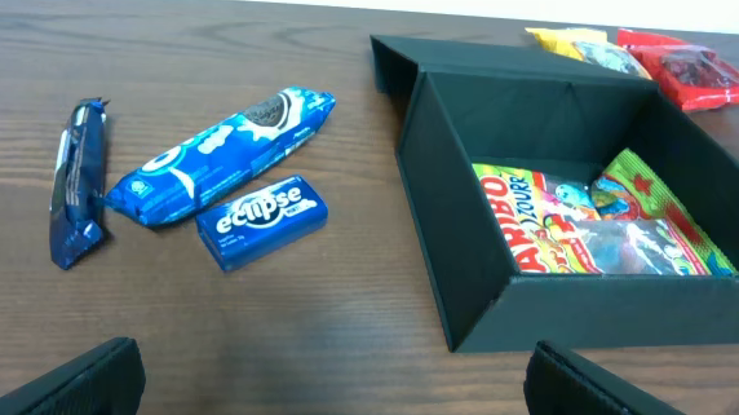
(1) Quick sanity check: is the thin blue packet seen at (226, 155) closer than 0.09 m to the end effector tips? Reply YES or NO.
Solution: NO.
